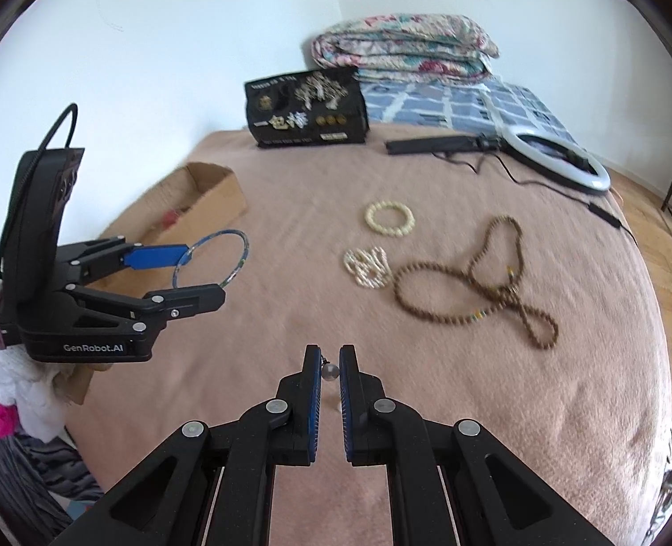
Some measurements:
The point at (120, 365) sits 23.6 centimetres from the camera.
Between the point at (343, 303) and the point at (261, 149), the one more in the foreground is the point at (343, 303).
From the lens, the point at (341, 309) is about 24.3 centimetres away.
The point at (215, 332) has a depth from the camera of 24.7 centimetres.
Measured from the camera, the point at (522, 332) is 19.5 centimetres away.
The point at (413, 176) has a depth from the camera of 37.1 centimetres.
